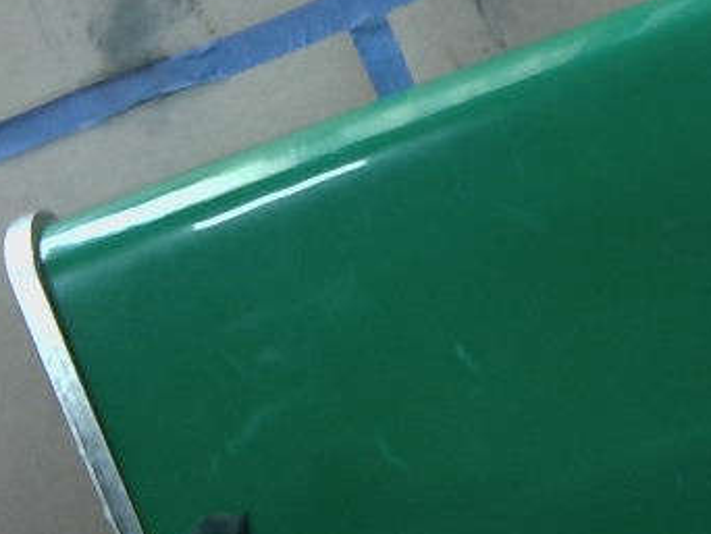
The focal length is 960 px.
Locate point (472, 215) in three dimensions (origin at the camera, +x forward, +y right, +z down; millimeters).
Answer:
(185, 23, -10)

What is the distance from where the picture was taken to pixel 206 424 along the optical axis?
19.4 centimetres

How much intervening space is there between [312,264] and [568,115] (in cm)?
5.7

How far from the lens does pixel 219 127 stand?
255 mm

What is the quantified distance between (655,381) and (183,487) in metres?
0.094

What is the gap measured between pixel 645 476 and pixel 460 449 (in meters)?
0.037

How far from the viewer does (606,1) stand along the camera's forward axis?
0.243 meters

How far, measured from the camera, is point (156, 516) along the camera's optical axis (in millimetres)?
198

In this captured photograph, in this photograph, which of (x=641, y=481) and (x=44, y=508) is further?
(x=44, y=508)

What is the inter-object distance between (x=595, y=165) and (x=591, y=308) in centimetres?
2.8

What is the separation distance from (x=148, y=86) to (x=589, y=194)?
12.7cm

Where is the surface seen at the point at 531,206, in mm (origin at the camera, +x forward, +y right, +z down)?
(183, 34, -12)

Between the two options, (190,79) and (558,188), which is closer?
(558,188)

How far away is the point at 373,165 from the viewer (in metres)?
0.185

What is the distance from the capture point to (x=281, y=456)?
194 mm

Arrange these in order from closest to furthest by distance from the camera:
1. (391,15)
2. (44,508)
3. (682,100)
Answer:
(682,100) → (391,15) → (44,508)

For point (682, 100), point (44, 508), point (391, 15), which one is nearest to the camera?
point (682, 100)

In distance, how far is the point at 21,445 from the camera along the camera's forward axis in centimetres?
27.0

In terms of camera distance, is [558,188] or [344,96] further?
[344,96]

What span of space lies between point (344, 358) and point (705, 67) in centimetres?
9.0

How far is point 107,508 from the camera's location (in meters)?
0.198

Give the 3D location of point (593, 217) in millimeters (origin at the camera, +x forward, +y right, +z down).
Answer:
(182, 46, -9)

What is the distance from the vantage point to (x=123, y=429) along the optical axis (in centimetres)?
19.6
